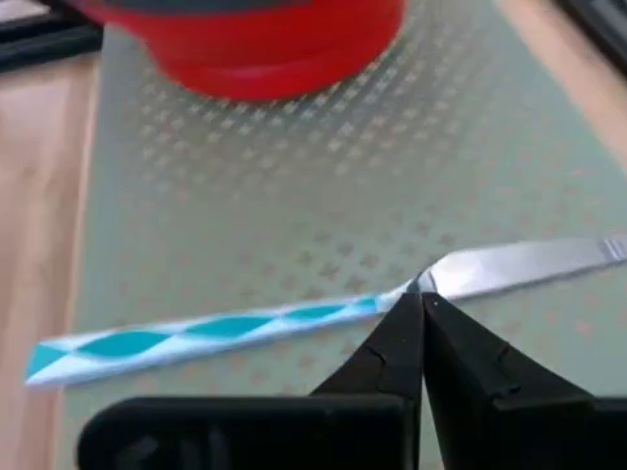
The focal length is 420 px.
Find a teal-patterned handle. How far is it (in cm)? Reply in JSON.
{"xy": [80, 358], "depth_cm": 14.3}
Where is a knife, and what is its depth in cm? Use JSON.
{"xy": [477, 272], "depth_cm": 15.4}
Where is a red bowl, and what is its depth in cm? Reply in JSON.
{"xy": [268, 52], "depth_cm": 16.8}
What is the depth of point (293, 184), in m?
0.183
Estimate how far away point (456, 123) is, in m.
0.195
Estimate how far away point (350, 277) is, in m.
0.158
